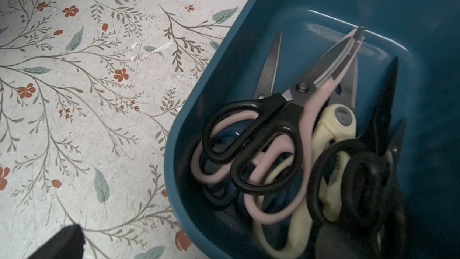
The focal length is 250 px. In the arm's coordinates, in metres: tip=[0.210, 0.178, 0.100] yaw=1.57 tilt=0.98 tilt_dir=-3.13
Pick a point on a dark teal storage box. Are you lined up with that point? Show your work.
Dark teal storage box: at (433, 23)
Going straight down, the gripper lands at: (205, 241)
Error right in the picture: about 0.193 m
Error up in the picture: about 0.152 m
Picture right, in the arm's axes = (cos(yaw), sin(yaw)) = (cos(1.57), sin(1.57)) = (0.001, 1.000)
Picture up, in the arm's axes = (-sin(yaw), cos(yaw)) = (-1.000, 0.001)
Move = error right * picture right + error up * picture up = 0.193 * (0.001, 1.000) + 0.152 * (-1.000, 0.001) = (-0.152, 0.193) m
Goal = tip + move = (0.210, 0.178) + (-0.152, 0.193) = (0.058, 0.371) m
Length of the move = sqrt((-0.152)^2 + 0.193^2) = 0.246 m
Lined up (within 0.02 m)? 0.246 >= 0.02, so no
